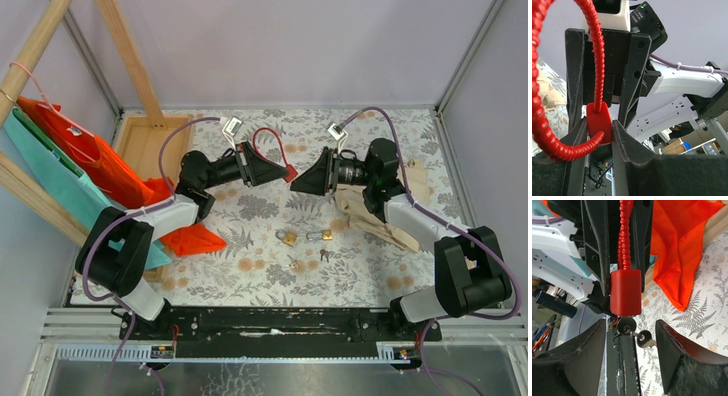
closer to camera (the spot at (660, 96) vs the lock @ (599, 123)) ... the lock @ (599, 123)
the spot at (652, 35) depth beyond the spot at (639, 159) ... 20.4 cm
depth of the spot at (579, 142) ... 9.3 cm
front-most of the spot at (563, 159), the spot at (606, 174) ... the spot at (563, 159)
